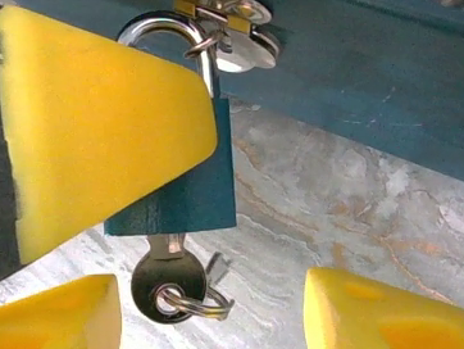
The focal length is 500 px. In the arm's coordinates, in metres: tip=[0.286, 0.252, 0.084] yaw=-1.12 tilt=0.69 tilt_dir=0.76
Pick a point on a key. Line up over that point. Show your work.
Key: at (164, 279)
Spot straight below the gripper: (264, 258)
Offset right in the image ≈ -0.006 m
Offset up in the image ≈ 0.004 m
Image right, in the arm's axes = (cos(yaw), sin(yaw)) = (cos(-1.12), sin(-1.12)) = (0.436, -0.900)
Image up, in the arm's axes = (-sin(yaw), cos(yaw)) = (0.900, 0.436)
Move = offset right × image right + offset up × image up = -0.006 × (0.436, -0.900) + 0.004 × (0.900, 0.436) = (0.001, 0.007) m
Target = tip + move = (0.286, 0.252) + (0.001, 0.007) = (0.287, 0.259) m
Distance to move = √(0.001² + 0.007²) = 0.007 m
Lined up to begin with (within 0.02 m)? 0.007 < 0.02, so yes
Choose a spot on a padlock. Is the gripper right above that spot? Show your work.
Padlock: at (186, 189)
Spot straight below the gripper: (264, 258)
Offset right in the image ≈ -0.003 m
Offset up in the image ≈ 0.019 m
Image right, in the arm's axes = (cos(yaw), sin(yaw)) = (cos(-1.12), sin(-1.12)) = (0.436, -0.900)
Image up, in the arm's axes = (-sin(yaw), cos(yaw)) = (0.900, 0.436)
Move = offset right × image right + offset up × image up = -0.003 × (0.436, -0.900) + 0.019 × (0.900, 0.436) = (0.016, 0.011) m
Target = tip + move = (0.286, 0.252) + (0.016, 0.011) = (0.302, 0.263) m
Distance to move = √(0.016² + 0.011²) = 0.019 m
Lined up (within 0.02 m)? 0.019 < 0.02, so yes
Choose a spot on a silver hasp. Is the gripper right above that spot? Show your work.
Silver hasp: at (210, 25)
Spot straight below the gripper: (264, 258)
Offset right in the image ≈ 0.001 m
Offset up in the image ≈ 0.051 m
Image right, in the arm's axes = (cos(yaw), sin(yaw)) = (cos(-1.12), sin(-1.12)) = (0.436, -0.900)
Image up, in the arm's axes = (-sin(yaw), cos(yaw)) = (0.900, 0.436)
Move = offset right × image right + offset up × image up = 0.001 × (0.436, -0.900) + 0.051 × (0.900, 0.436) = (0.046, 0.021) m
Target = tip + move = (0.286, 0.252) + (0.046, 0.021) = (0.332, 0.273) m
Distance to move = √(0.046² + 0.021²) = 0.051 m
Lined up (within 0.02 m)? 0.051 ≥ 0.02, so no
